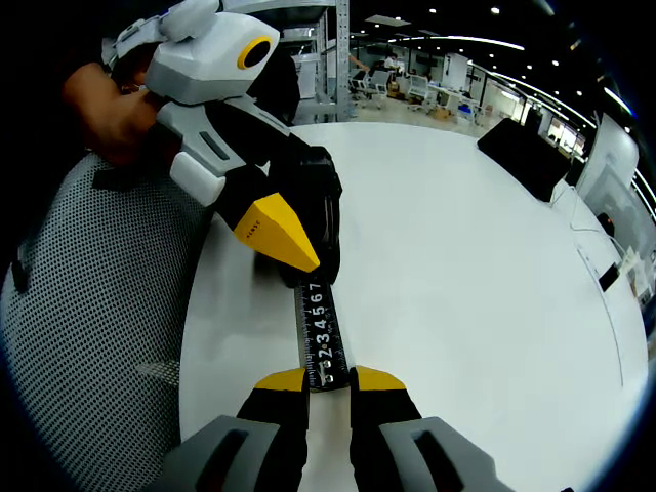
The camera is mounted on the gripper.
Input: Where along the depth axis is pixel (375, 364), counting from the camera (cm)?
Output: Looks like 12.9 cm.
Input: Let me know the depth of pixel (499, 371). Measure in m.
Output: The depth is 0.113 m.
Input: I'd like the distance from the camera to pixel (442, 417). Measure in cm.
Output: It's 10.1 cm away.
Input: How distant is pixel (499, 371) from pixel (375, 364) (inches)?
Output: Just about 4.1 in.
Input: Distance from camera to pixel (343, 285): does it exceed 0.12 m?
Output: Yes
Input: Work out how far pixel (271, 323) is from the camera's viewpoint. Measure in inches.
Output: Approximately 5.8 in.
